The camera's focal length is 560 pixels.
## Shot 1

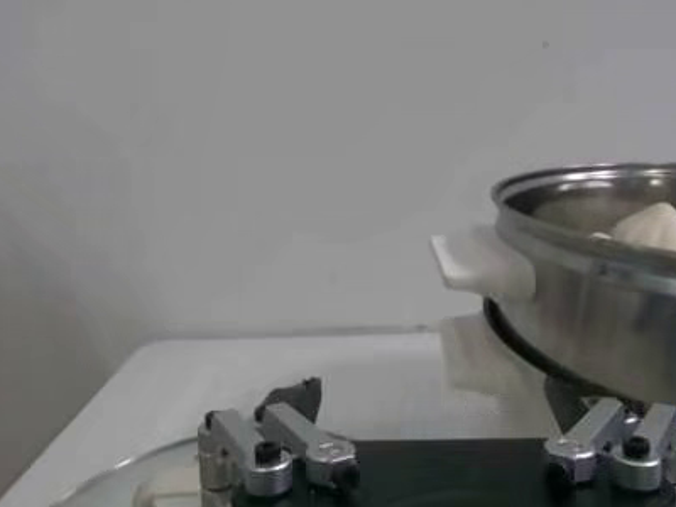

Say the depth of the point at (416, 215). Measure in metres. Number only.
0.628
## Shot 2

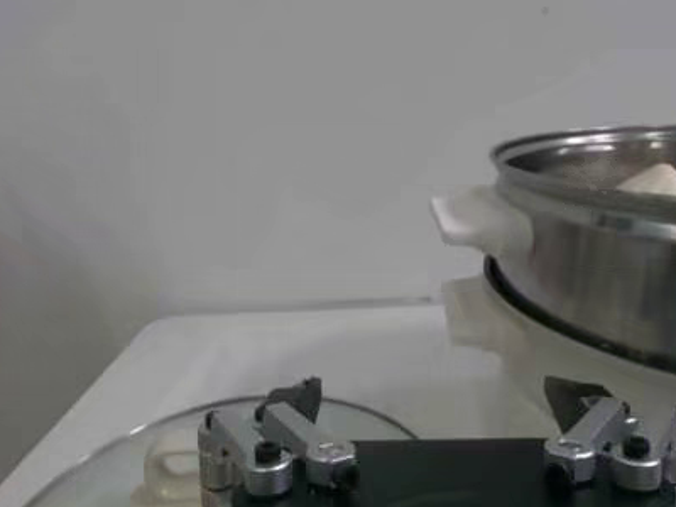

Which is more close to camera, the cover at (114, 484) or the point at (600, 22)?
cover at (114, 484)
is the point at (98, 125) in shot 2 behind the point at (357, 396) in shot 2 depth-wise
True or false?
True.
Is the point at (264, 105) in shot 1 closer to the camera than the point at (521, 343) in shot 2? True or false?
False.
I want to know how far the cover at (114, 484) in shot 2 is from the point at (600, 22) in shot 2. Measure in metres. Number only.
0.613
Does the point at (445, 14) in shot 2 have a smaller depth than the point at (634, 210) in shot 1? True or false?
False.
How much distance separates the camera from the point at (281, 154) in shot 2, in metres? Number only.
0.629
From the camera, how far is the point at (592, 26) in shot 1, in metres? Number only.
0.555
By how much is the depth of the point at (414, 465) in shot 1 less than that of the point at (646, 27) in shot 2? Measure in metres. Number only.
0.392
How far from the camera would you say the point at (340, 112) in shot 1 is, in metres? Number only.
0.602
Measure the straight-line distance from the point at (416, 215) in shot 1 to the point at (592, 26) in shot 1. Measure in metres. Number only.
0.274
